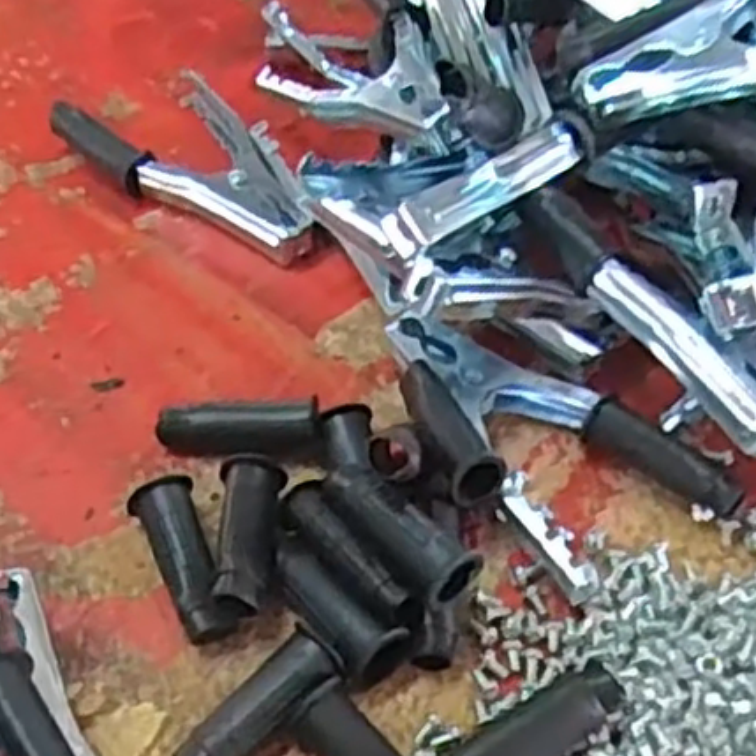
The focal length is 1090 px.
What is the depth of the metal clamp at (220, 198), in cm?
52.8
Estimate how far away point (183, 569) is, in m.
0.385
